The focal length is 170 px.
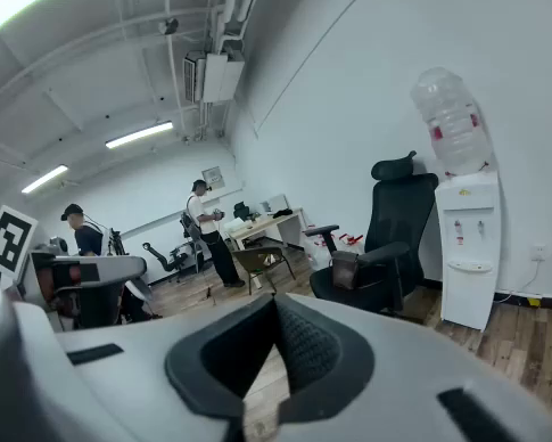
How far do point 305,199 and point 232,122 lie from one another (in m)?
2.53

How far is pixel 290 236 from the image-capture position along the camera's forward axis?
9.622 ft

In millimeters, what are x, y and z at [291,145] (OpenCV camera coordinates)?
(195, -916, 1959)

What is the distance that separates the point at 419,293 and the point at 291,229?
6.452 ft

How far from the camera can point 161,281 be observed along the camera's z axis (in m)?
3.57

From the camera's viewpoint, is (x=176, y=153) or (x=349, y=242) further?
(x=176, y=153)

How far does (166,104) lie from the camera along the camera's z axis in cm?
246.0

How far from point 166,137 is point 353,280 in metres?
4.33

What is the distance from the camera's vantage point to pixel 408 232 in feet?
2.73

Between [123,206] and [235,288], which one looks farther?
[123,206]

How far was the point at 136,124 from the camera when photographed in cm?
242.6

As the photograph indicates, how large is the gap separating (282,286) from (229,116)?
352.3 cm

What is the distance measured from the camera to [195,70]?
1.59m

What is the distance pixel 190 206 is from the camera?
2105 mm

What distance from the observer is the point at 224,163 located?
4156mm

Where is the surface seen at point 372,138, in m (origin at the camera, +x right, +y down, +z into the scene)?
(0.703, -0.589, 1.068)

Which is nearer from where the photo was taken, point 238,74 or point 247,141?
point 238,74

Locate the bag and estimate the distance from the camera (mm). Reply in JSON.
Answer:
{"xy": [346, 265], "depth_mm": 878}
